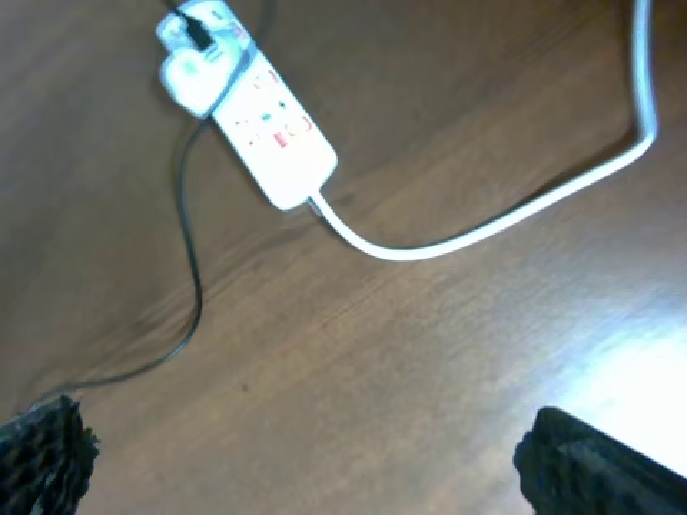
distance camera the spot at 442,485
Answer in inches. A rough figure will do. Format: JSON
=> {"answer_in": 14}
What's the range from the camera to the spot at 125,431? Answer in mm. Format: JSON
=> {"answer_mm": 383}
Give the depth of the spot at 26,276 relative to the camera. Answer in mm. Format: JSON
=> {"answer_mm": 415}
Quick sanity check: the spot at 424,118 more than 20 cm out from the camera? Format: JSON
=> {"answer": true}
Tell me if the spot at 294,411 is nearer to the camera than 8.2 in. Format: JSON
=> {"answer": false}
